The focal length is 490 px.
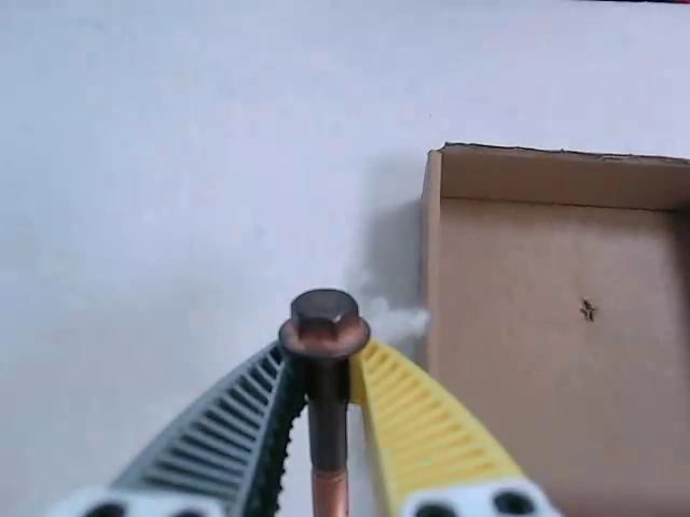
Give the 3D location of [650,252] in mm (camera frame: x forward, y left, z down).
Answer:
(249, -155, -4)

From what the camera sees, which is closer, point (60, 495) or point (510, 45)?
point (60, 495)

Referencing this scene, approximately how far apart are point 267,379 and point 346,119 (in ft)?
0.681

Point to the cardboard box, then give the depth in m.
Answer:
(561, 324), 0.236 m

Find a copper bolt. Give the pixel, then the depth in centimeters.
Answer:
[326,421], 12.3 centimeters

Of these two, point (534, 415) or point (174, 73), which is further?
point (174, 73)

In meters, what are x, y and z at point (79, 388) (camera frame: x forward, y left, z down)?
(0.233, 0.128, 0.061)

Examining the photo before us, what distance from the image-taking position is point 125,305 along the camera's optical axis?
9.74 inches

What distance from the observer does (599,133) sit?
26.9cm

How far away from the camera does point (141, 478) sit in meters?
0.080

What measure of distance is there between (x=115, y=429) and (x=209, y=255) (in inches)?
3.63

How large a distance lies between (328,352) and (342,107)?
0.208m

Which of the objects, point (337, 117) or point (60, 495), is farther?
point (337, 117)

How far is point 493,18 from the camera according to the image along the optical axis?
0.302 m

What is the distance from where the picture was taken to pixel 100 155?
0.283m

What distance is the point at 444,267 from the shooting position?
24.9 cm

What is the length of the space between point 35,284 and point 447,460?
24.9 centimetres

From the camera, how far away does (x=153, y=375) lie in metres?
0.233

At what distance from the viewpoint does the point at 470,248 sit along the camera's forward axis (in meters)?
0.253
